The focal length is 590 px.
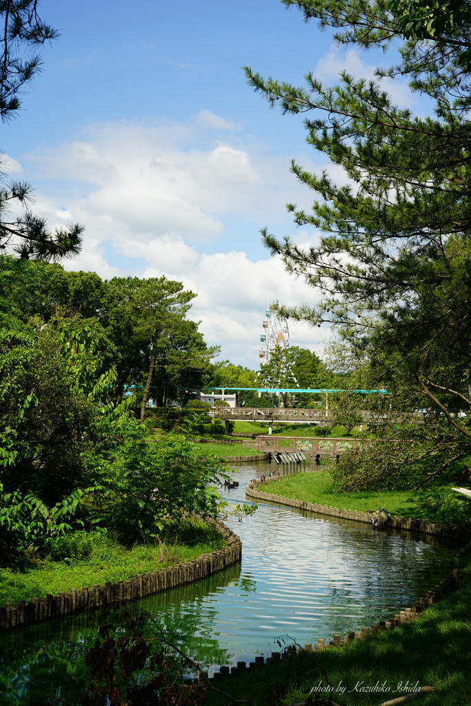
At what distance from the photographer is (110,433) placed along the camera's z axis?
14.3 metres

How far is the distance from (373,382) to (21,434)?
7.03 meters

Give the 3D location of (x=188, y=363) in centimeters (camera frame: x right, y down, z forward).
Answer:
(-443, 101, 5588)

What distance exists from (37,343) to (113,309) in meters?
33.6

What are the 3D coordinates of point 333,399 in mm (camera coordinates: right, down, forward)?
(3511, 1669, 21219)

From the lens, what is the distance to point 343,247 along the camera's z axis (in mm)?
9781

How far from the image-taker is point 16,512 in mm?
10828

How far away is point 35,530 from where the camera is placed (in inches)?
454

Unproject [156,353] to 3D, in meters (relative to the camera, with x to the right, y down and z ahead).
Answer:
(-7.49, 0.03, 56.41)

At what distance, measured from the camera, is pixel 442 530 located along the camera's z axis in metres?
18.5

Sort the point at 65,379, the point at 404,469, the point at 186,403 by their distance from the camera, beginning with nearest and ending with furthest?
the point at 65,379 < the point at 404,469 < the point at 186,403

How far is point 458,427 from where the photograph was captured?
13398mm

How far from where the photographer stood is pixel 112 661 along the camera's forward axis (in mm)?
4418

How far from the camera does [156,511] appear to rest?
13.8 meters

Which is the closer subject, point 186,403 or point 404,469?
point 404,469

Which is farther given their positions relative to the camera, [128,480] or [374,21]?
[128,480]

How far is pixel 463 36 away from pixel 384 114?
1713 millimetres

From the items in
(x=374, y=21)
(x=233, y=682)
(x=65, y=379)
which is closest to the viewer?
(x=233, y=682)

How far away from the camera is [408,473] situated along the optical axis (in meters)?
19.1

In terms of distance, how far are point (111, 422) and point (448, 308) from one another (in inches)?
363

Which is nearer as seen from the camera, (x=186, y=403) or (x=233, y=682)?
(x=233, y=682)

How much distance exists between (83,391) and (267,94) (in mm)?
8945

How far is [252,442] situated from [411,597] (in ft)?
136
